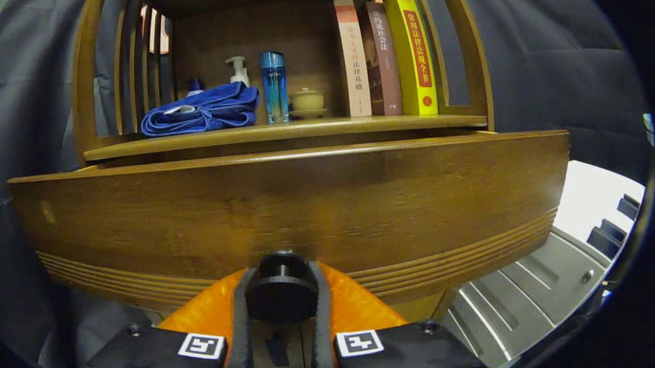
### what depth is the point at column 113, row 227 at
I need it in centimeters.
~13.2 centimeters

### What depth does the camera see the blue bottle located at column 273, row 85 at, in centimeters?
~52.4 centimeters

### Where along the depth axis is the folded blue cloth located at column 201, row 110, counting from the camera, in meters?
~0.331 meters

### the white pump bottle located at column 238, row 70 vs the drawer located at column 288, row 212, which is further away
the white pump bottle

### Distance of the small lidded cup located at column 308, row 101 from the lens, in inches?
~20.7 inches

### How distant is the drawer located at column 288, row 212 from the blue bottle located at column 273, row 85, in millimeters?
~472 millimeters

